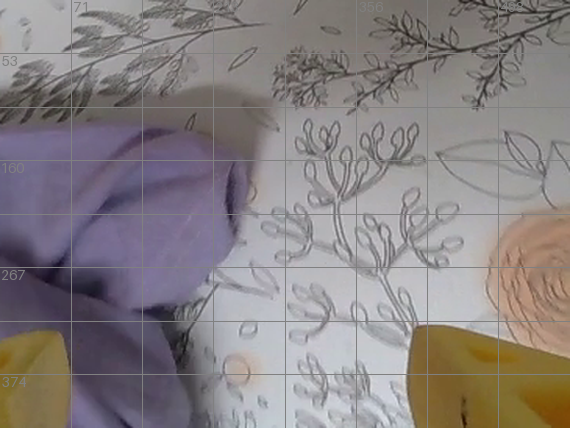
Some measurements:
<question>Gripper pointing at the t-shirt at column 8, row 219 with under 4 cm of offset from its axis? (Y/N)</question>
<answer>N.</answer>
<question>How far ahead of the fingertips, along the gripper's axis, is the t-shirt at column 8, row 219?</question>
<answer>9.7 cm.</answer>
